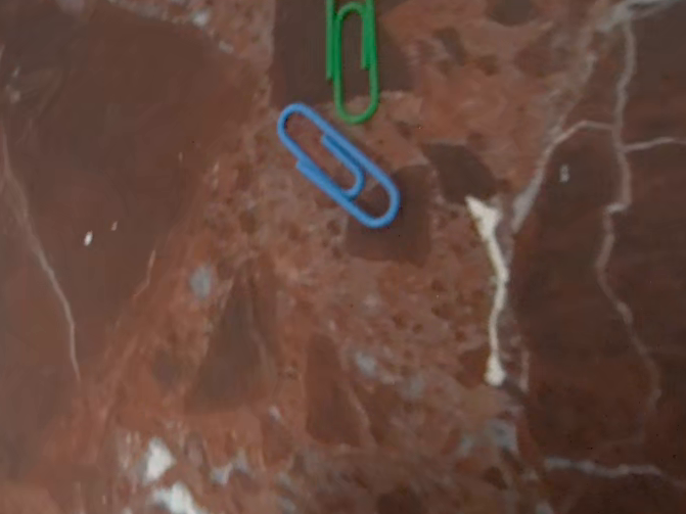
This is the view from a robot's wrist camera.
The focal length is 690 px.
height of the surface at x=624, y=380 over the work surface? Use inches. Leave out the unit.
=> 0.0
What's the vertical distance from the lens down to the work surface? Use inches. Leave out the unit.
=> 4.4
